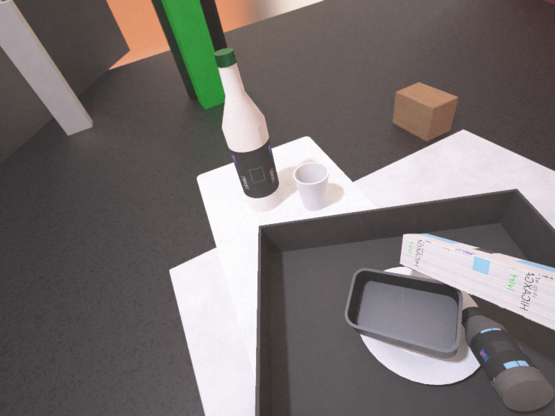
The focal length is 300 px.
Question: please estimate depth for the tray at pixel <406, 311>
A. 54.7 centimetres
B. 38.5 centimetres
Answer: B. 38.5 centimetres

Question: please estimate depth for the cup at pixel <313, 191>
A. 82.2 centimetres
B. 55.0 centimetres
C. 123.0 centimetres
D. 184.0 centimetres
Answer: B. 55.0 centimetres

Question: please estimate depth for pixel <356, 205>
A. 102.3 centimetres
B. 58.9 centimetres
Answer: B. 58.9 centimetres

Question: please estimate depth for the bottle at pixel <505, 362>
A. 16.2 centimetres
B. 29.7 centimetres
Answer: B. 29.7 centimetres

